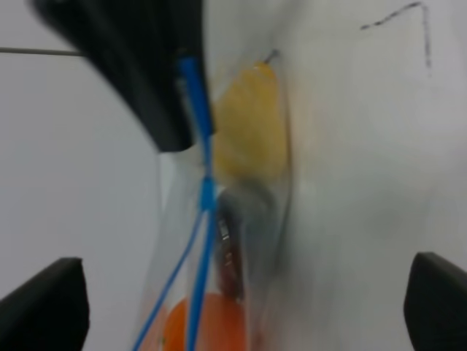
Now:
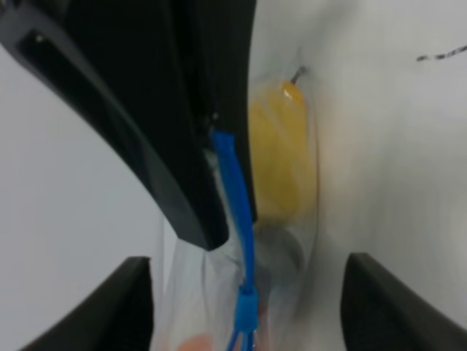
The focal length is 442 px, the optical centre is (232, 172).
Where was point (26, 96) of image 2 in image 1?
[36, 104]
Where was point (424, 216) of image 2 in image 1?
[366, 155]
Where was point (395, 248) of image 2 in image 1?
[348, 186]
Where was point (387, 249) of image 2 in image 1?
[342, 189]
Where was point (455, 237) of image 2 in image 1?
[389, 166]
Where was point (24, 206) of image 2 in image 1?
[38, 203]
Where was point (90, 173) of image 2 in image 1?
[96, 170]
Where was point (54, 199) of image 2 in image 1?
[64, 196]
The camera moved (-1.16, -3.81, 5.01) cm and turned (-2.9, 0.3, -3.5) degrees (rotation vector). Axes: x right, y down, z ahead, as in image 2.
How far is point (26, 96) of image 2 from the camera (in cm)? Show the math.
Match in image 1: (36, 104)
Lens distortion: small
Corrected for the turn = (36, 104) rotated by (2.9, -0.3, 3.5) degrees = (37, 69)
Disparity in y = 69 - 96 = -27 px
Pixels from centre = 69 - 172 = -103 px
Depth = (focal length * move down - pixels from centre * move ahead) / disparity = (442 * (-3.81) - (-103) * 5.01) / (-27) = (-1684.02 - (-516.03)) / (-27) = -1167.99 / (-27) = 43.3 cm
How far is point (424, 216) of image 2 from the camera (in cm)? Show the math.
Match in image 1: (366, 155)
Lens distortion: small
Corrected for the turn = (366, 155) rotated by (2.9, -0.3, 3.5) degrees = (365, 141)
Disparity in y = 141 - 216 = -75 px
Pixels from centre = 141 - 172 = -31 px
Depth = (focal length * move down - pixels from centre * move ahead) / disparity = (442 * (-3.81) - (-31) * 5.01) / (-75) = (-1684.02 - (-155.31)) / (-75) = -1528.71 / (-75) = 20.4 cm
